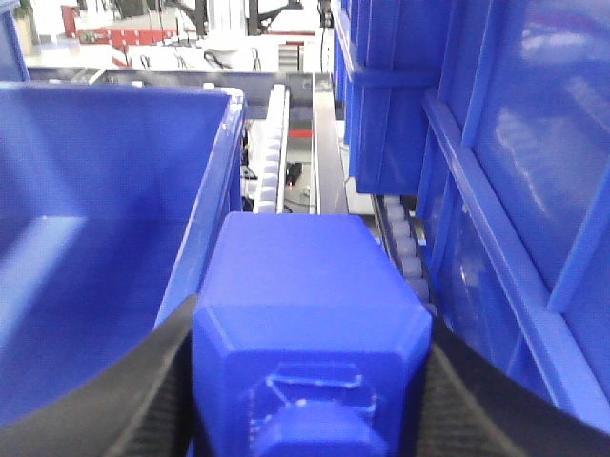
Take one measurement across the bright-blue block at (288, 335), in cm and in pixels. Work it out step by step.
Actual size ≈ 4.2 cm
Endpoints: (193, 335), (428, 335)
Size in the image = 428 − 193 = 235 px
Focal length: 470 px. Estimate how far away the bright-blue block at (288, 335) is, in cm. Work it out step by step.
Distance = focal length × actual size / size in the image = 470 × 4.2 / 235 = 8.4 cm
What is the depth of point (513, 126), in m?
0.33
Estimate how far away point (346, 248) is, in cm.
12.7
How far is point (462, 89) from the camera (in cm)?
45.4
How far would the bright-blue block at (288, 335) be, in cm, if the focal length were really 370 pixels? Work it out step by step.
Distance = focal length × actual size / size in the image = 370 × 4.2 / 235 = 6.6 cm
